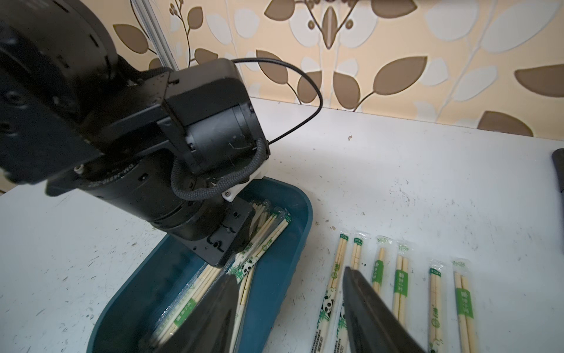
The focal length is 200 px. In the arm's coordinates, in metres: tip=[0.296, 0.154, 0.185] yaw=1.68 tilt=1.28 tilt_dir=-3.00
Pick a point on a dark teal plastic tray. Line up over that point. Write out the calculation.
Dark teal plastic tray: at (130, 315)
Going straight down, the gripper lands at: (304, 348)
Error right in the image ≈ -0.196 m
Error up in the image ≈ 0.023 m
Image right, in the arm's axes = (cos(yaw), sin(yaw)) = (cos(1.68), sin(1.68)) = (-0.109, 0.994)
Image up, in the arm's axes = (-sin(yaw), cos(yaw)) = (-0.994, -0.109)
Move = error right · image right + error up · image up = -0.196 · (-0.109, 0.994) + 0.023 · (-0.994, -0.109) = (-0.001, -0.197) m
New position = tip + move = (0.296, 0.154) + (-0.001, -0.197) = (0.295, -0.043) m
Length of the move = √((-0.001)² + (-0.197)²) = 0.197 m
Lined up to begin with (within 0.02 m)? 0.197 ≥ 0.02, so no
